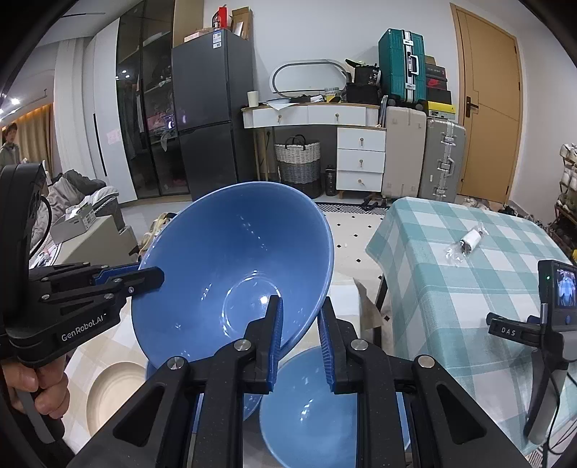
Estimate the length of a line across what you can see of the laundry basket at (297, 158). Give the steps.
True size ≈ 31.7 cm
Edge pixels: (279, 167), (320, 165)
Size in the image = √((320 − 279)² + (167 − 165)²) = 41 px
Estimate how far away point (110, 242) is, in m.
0.530
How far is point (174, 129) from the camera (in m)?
1.491
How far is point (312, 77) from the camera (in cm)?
144.2
